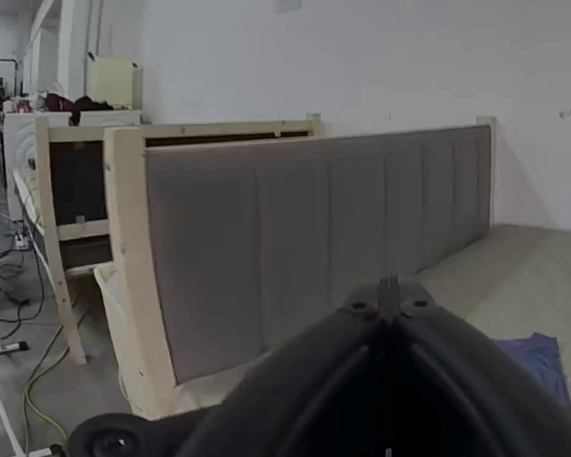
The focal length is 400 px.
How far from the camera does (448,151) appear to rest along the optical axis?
1.000 metres

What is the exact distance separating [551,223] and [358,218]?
2.693ft

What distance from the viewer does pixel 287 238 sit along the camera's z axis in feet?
2.249

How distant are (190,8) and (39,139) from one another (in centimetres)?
207.7

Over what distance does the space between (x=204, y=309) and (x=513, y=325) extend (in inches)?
21.13

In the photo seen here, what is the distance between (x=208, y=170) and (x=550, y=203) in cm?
113.3

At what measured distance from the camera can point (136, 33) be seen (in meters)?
3.612

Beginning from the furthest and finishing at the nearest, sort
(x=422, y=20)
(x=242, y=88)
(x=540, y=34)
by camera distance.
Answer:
(x=242, y=88), (x=422, y=20), (x=540, y=34)

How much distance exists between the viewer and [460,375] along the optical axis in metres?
0.072

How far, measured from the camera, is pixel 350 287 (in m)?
0.813

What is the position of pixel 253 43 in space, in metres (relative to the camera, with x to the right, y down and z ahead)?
(-0.217, -1.040, 2.153)

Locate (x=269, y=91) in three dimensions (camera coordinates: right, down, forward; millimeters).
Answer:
(-104, -734, 2114)

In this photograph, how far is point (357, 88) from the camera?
5.420 ft

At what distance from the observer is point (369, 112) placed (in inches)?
64.25

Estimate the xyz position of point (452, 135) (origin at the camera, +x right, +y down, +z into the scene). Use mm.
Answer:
(451, -244, 1004)

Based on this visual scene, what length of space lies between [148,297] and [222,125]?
1.062m

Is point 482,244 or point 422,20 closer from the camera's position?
point 482,244

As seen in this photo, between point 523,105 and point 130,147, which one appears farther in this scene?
point 523,105

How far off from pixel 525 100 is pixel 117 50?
3881mm

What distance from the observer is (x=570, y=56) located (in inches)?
37.54

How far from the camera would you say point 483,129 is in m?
1.148

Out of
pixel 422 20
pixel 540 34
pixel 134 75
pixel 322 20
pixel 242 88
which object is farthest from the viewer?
pixel 134 75

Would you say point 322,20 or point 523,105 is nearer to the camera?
point 523,105
